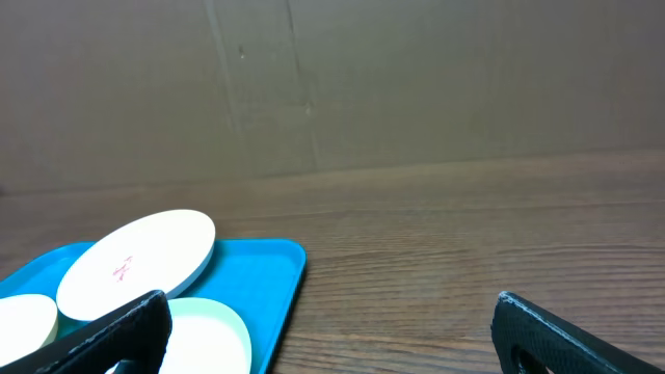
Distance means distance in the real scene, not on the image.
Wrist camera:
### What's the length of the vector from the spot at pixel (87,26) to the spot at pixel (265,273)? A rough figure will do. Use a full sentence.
A string stretched from the spot at pixel (87,26) to the spot at pixel (265,273) would measure 59 centimeters.

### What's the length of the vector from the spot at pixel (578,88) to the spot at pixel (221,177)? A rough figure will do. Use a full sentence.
As the crow flies, the spot at pixel (578,88) to the spot at pixel (221,177) is 64 centimeters.

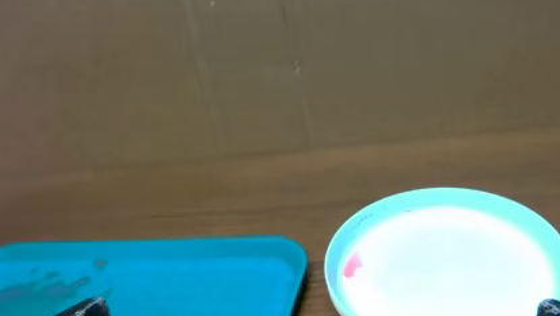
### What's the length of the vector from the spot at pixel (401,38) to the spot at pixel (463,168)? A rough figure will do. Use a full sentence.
A string stretched from the spot at pixel (401,38) to the spot at pixel (463,168) would measure 18 centimeters.

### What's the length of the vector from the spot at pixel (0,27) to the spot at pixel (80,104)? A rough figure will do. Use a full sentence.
As the crow flies, the spot at pixel (0,27) to the spot at pixel (80,104) is 16 centimeters.

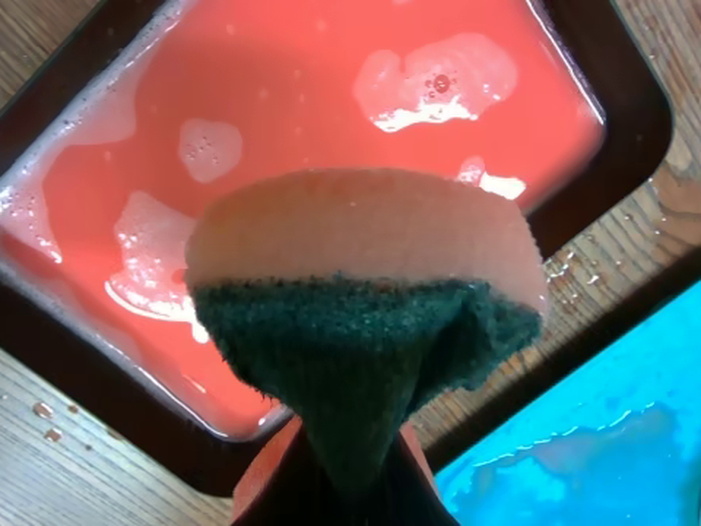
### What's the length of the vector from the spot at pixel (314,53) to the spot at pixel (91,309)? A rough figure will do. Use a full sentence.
A string stretched from the spot at pixel (314,53) to the spot at pixel (91,309) would measure 16 centimeters.

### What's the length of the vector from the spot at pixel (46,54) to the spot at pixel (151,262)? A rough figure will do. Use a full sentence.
As the crow flies, the spot at pixel (46,54) to the spot at pixel (151,262) is 10 centimeters.

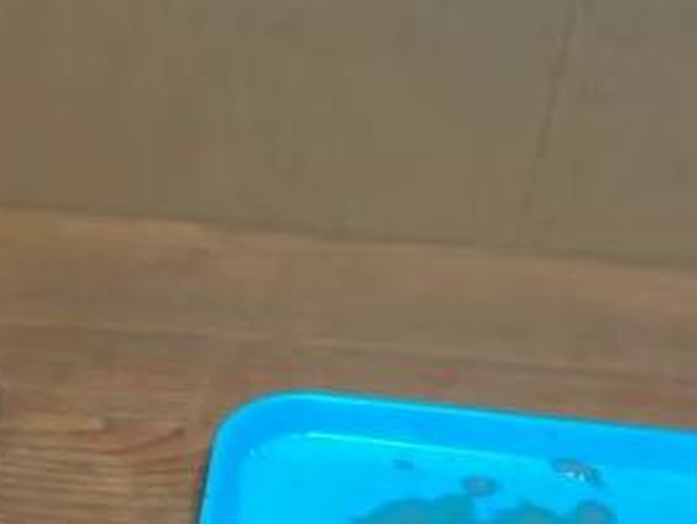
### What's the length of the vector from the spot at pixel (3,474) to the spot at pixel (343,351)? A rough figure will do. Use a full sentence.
A string stretched from the spot at pixel (3,474) to the spot at pixel (343,351) would measure 20 centimeters.

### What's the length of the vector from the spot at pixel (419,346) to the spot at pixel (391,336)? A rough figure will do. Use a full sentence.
As the crow flies, the spot at pixel (419,346) to the spot at pixel (391,336) is 2 centimeters.

